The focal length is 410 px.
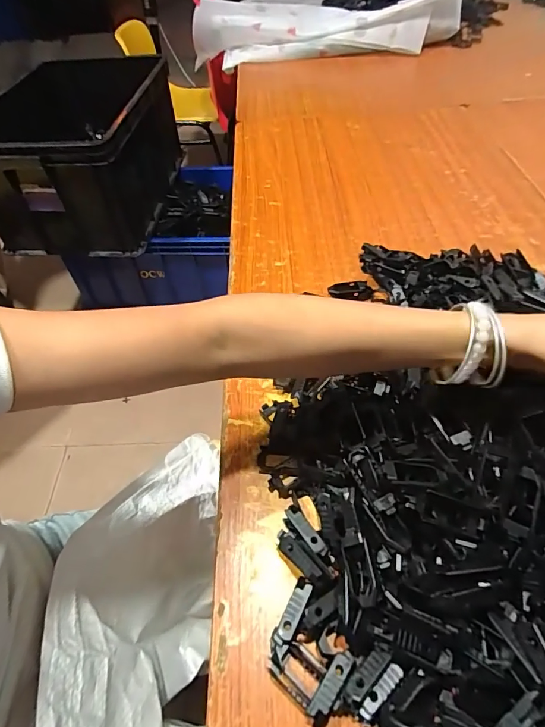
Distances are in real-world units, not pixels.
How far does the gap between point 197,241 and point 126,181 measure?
0.756 ft

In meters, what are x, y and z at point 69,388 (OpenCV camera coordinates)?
(-0.123, 0.014, 0.246)

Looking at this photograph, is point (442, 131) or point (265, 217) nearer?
point (265, 217)

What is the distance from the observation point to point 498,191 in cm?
67.6

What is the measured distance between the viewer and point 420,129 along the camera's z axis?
81.5cm

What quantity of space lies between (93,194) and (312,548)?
0.961 meters

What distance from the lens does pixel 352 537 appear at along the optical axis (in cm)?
32.9

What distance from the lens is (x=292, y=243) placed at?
2.048ft

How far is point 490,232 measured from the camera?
2.038 ft

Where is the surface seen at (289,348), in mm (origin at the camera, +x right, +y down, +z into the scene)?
(12, -12, 300)

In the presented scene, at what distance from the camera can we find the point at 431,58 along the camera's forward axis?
1.063 meters

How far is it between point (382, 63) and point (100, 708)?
139.5cm

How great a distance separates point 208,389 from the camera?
46.05 inches

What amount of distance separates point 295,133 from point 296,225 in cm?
34.3

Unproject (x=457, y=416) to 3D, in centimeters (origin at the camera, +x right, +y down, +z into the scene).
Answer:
(14.6, 4.1, 34.1)

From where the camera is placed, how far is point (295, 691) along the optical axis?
0.310m

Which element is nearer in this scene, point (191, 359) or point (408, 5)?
point (191, 359)

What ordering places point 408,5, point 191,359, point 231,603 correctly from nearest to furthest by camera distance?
point 191,359 → point 231,603 → point 408,5

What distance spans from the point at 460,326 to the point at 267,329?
0.131m

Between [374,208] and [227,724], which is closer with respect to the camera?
[227,724]

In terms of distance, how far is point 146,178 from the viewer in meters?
1.090

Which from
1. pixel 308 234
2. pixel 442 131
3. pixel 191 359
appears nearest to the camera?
pixel 191 359

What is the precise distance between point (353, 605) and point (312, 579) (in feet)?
0.115
